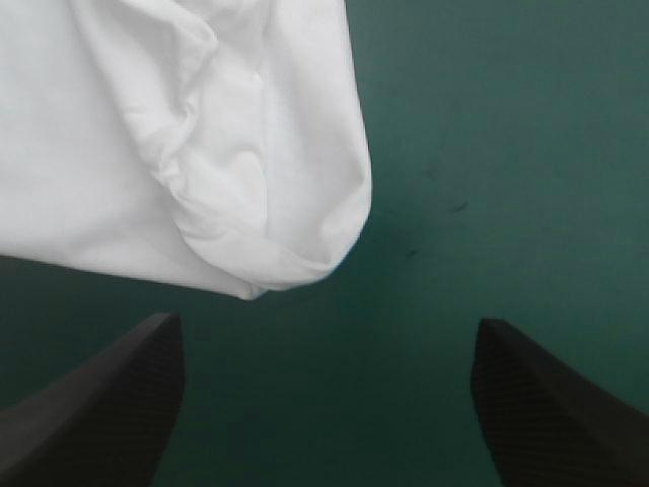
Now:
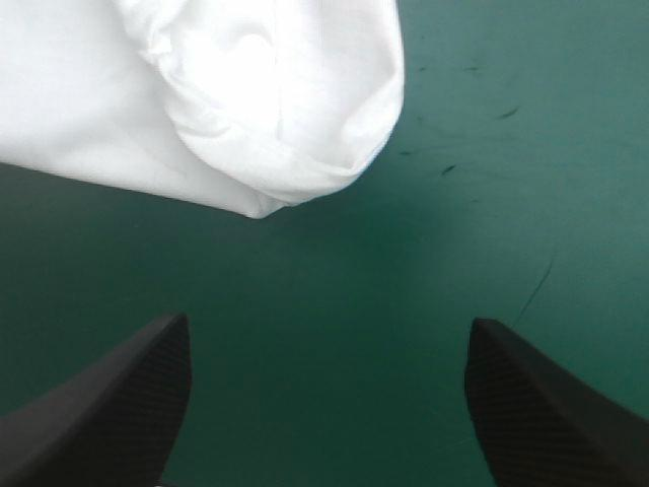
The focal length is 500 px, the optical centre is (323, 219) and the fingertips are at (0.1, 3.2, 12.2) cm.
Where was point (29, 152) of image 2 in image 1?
[50, 250]
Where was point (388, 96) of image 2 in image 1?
[359, 200]
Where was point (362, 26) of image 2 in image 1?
[336, 144]
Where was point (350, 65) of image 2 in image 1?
[327, 174]
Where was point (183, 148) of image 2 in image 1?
[186, 248]
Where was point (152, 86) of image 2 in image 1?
[159, 195]
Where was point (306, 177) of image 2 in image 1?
[291, 271]
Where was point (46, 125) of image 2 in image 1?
[65, 227]
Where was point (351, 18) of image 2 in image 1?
[327, 137]
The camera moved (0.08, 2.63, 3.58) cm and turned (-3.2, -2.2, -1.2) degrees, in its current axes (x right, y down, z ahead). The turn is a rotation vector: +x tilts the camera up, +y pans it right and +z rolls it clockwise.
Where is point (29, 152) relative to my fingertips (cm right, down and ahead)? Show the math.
Same point in image 1: (50, 250)
Lens distortion: small
Corrected for the turn = (50, 250) rotated by (3.2, 2.2, 1.2) degrees = (75, 216)
Disparity in y = 216 − 152 = 64 px
Pixels from centre = 216 − 219 = -3 px
Depth = (focal length × move down − pixels from centre × move ahead) ÷ disparity = (500 × 2.63 − (-3) × 3.58) ÷ 64 = (1315 − (-10.74)) ÷ 64 = 1325.74 ÷ 64 = 20.7 cm
Right of the camera = (x − centre x) × depth ÷ focal length = (29 − 323) × 20.7 ÷ 500 = -12.2 cm
Down from the camera = (y − centre y) × depth ÷ focal length = (152 − 219) × 20.7 ÷ 500 = -2.8 cm
From the fingertips = (right, down, depth) − fingertips = (-12.2, -2.8, 20.7) − (0.1, 3.2, 12.2) = (-12.3, -6.0, 8.5) cm
Between the fingers? no
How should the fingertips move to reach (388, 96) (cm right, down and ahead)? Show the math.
Same point in image 1: (359, 200)
Lens distortion: small
Corrected for the turn = (359, 200) rotated by (3.2, 2.2, 1.2) degrees = (379, 173)
Disparity in y = 173 − 96 = 77 px
Pixels from centre = 173 − 219 = -46 px
Depth = (focal length × move down − pixels from centre × move ahead) ÷ disparity = (500 × 2.63 − (-46) × 3.58) ÷ 77 = (1315 − (-164.68)) ÷ 77 = 1479.68 ÷ 77 = 19.2 cm
Right of the camera = (x − centre x) × depth ÷ focal length = (388 − 323) × 19.2 ÷ 500 = 2.5 cm
Down from the camera = (y − centre y) × depth ÷ focal length = (96 − 219) × 19.2 ÷ 500 = -4.7 cm
From the fingertips = (right, down, depth) − fingertips = (2.5, -4.7, 19.2) − (0.1, 3.2, 12.2) = (2.4, -7.9, 7.0) cm
Between the fingers? no
